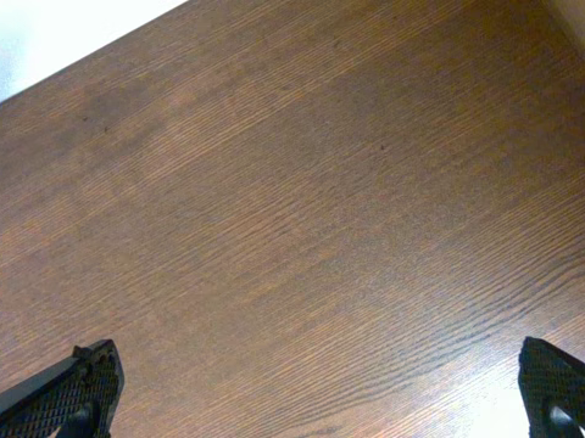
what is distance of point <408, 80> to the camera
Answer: 37.2 cm
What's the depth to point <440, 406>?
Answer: 33.4 cm
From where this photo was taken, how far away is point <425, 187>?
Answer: 35.8 cm
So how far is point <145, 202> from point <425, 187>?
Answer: 26.1 cm
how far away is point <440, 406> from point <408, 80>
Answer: 29.8 cm
